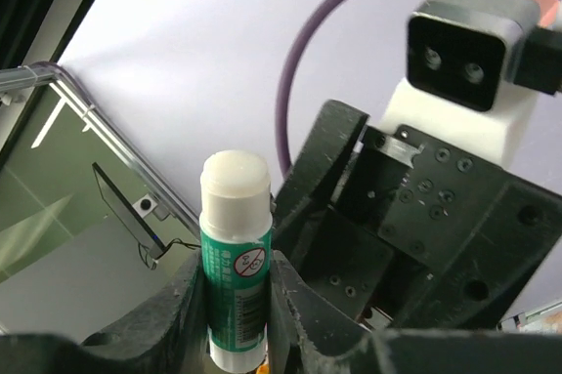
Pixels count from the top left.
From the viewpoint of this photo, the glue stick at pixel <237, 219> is 11cm away.
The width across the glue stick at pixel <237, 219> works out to 2cm.
